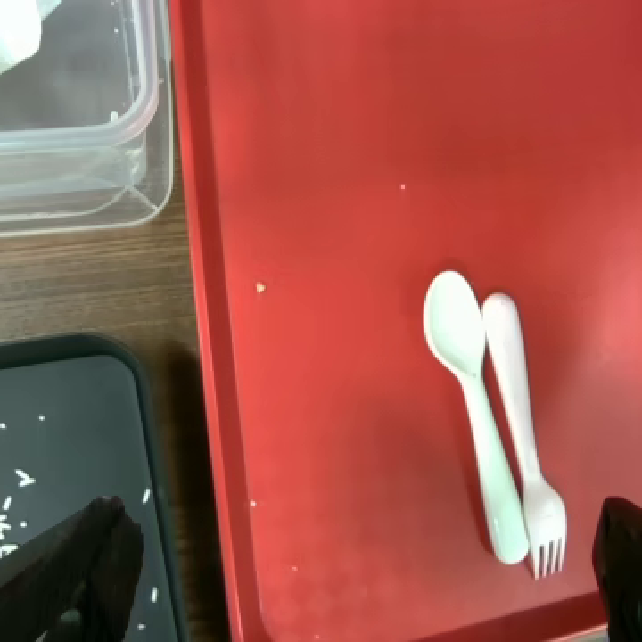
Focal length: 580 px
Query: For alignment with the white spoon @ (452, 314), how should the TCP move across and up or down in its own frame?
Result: right 0.043 m, down 0.055 m
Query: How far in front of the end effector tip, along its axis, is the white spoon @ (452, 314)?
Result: 0.198 m
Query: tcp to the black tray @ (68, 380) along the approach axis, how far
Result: 0.147 m
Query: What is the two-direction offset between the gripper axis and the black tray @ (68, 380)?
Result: left 0.133 m, down 0.063 m
